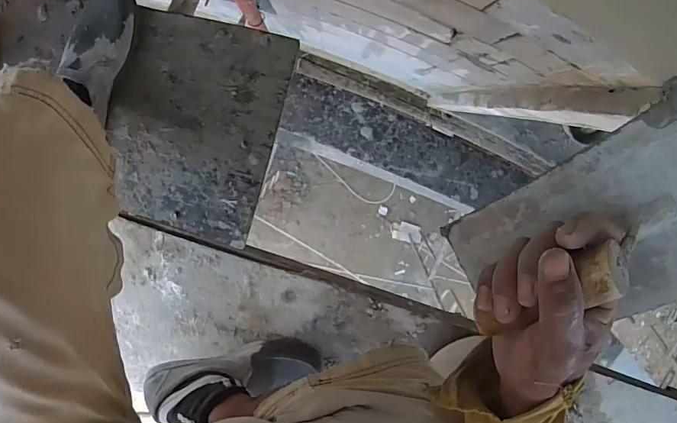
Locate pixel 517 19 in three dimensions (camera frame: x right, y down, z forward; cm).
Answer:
(32.7, -31.9, 71.9)

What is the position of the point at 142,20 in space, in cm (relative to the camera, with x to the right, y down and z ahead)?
(-26.0, -27.7, 58.3)

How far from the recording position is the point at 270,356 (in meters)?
0.667

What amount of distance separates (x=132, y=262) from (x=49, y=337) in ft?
1.521

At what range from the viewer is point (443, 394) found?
0.318 metres

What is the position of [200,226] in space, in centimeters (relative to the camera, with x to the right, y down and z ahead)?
(-19.7, 2.1, 65.0)

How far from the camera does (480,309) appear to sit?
289 mm

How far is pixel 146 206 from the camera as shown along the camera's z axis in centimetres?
63.8

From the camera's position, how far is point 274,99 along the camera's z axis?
0.621 meters

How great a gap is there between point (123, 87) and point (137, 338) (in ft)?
1.295

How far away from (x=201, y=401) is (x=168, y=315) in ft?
0.611

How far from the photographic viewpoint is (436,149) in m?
2.377

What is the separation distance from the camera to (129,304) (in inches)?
26.24

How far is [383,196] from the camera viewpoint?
543.0 cm

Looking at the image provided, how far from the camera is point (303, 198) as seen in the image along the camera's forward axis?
5522 mm
